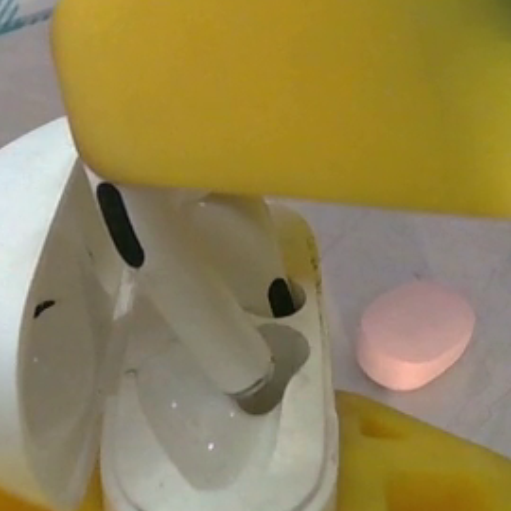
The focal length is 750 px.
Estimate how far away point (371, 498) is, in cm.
6.3
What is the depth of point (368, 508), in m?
0.061
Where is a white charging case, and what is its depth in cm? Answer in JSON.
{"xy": [222, 479], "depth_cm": 5.8}
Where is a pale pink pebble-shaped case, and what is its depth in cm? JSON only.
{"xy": [415, 334], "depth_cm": 33.2}
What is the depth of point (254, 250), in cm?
7.6
